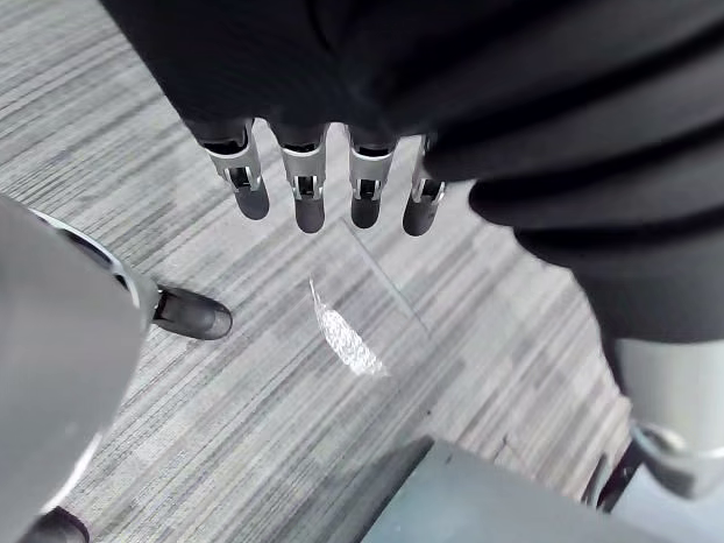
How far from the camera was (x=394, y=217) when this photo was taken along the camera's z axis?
74.0 cm

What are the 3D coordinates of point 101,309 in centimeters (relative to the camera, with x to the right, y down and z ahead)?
(-16.2, 2.4, 22.5)

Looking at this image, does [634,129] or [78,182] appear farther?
[78,182]

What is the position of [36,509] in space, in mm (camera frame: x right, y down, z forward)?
(-177, 130, 190)

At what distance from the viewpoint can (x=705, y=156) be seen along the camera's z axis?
71 millimetres

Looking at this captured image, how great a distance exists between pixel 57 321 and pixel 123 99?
0.54 m

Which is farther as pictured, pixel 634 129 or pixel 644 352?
pixel 644 352

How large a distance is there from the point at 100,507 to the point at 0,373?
50.9cm

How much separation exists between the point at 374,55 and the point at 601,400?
45.23 inches

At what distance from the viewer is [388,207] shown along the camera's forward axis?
73.7cm

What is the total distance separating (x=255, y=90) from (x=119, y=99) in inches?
25.51

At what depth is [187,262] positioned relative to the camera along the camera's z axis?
58.2 centimetres

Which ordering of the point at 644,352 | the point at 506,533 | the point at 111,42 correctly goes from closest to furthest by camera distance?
1. the point at 644,352
2. the point at 506,533
3. the point at 111,42

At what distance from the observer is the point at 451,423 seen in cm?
73.7

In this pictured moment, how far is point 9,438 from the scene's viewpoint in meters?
0.16

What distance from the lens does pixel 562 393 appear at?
874 millimetres

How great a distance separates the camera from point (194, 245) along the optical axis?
588 millimetres

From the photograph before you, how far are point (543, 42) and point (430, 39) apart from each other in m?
0.02

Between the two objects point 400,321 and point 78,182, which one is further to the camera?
point 400,321

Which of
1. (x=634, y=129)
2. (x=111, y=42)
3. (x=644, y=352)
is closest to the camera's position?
(x=634, y=129)

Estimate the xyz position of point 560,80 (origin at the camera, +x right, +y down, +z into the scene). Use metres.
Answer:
(0.040, -0.038, 0.070)

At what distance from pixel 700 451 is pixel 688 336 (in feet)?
0.27

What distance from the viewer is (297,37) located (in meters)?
0.07
